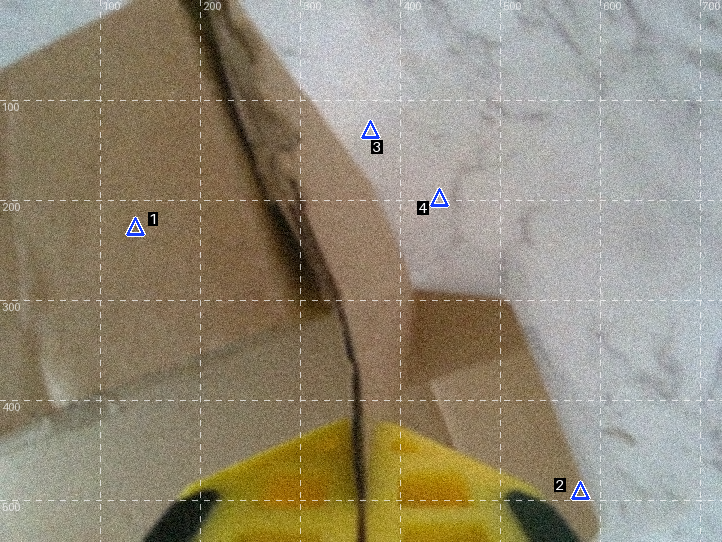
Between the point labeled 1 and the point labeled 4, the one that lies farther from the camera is the point labeled 4.
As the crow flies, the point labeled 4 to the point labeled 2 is one hundred forty-eight millimetres.
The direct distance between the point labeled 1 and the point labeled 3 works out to one hundred seventy-three millimetres.
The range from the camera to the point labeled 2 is one hundred ninety-nine millimetres.
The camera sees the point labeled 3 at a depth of two hundred thirteen millimetres.
